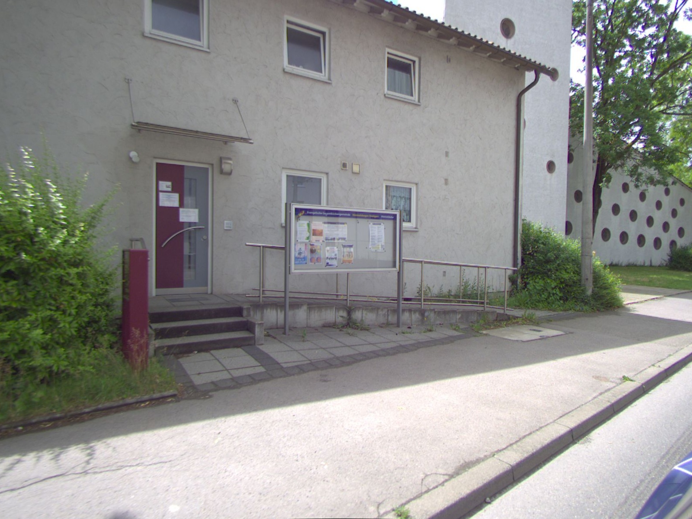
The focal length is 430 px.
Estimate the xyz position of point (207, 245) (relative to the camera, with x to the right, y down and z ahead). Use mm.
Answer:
(-2379, -241, 7354)

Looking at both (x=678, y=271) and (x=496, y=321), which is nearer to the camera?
(x=496, y=321)

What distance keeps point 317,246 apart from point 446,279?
4.76 meters

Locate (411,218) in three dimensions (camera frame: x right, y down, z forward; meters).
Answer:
(1.48, -0.89, 9.67)

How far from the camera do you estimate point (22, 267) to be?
3.48 metres

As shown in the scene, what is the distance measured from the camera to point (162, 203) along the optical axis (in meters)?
6.95

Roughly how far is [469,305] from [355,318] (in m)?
2.96

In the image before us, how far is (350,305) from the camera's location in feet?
23.4

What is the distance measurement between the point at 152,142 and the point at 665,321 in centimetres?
1047

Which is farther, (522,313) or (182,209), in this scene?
(522,313)

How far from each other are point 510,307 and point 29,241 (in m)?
7.92

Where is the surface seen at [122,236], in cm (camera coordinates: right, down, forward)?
(-342, -34, 655)

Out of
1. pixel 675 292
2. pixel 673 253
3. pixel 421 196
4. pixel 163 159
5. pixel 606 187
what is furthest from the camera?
pixel 606 187

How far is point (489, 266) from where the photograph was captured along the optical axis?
1013cm

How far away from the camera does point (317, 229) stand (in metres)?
6.52

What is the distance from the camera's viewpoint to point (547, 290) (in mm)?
10513

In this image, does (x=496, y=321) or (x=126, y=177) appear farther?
(x=496, y=321)

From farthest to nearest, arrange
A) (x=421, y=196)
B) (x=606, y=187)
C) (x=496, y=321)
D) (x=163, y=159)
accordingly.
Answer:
1. (x=606, y=187)
2. (x=421, y=196)
3. (x=496, y=321)
4. (x=163, y=159)

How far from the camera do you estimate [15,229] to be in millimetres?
3492

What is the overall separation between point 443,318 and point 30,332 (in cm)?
621

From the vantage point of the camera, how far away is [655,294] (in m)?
14.4

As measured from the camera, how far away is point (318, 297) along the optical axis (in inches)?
274

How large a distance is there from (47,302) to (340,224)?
4.05 m
